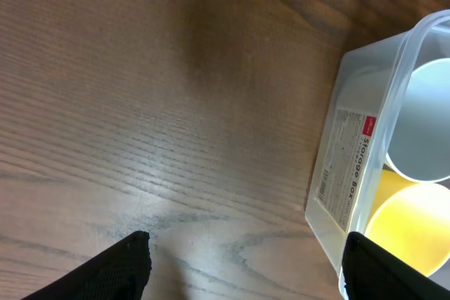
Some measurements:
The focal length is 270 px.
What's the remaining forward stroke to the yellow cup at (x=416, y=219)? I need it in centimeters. It's 8.7 cm.
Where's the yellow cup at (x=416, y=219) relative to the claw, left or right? right
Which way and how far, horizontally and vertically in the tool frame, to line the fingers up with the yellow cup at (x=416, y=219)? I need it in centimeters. It's 13.0 cm to the right and 6.3 cm down in the gripper's frame.
